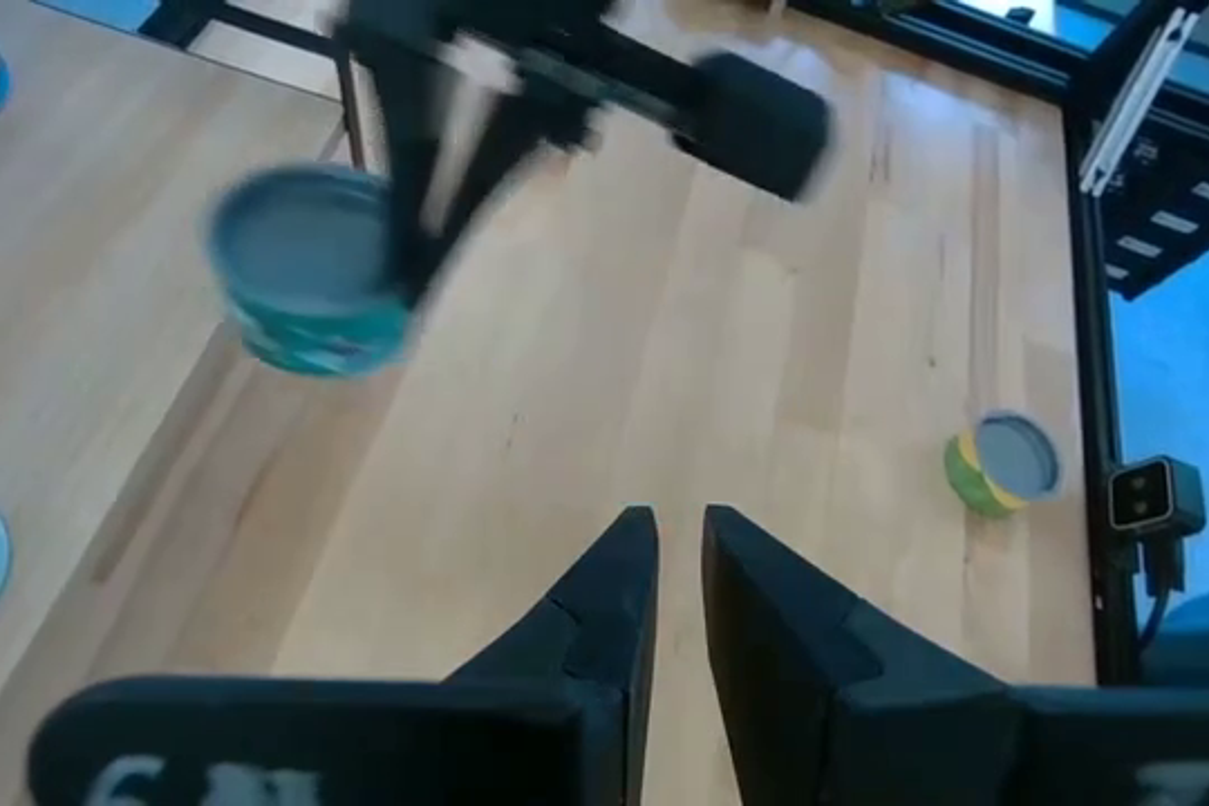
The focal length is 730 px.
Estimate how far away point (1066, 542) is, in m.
0.490
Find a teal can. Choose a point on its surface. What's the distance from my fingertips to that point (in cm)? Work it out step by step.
Where the fingertips would meet: pixel (673, 537), depth ≈ 11.0 cm
Teal can: pixel (319, 312), depth ≈ 21.0 cm
Ahead = object depth − fingertip depth = 21.0 − 11.0 = 10.0 cm
Right of the fingertips ≈ -9.4 cm
Down from the fingertips ≈ -4.8 cm
Distance = √(ahead² + right² + down²) = √(10.0² + (-9.4)² + (-4.8)²) = 14.5 cm
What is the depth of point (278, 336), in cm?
21.2
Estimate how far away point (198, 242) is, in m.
0.296
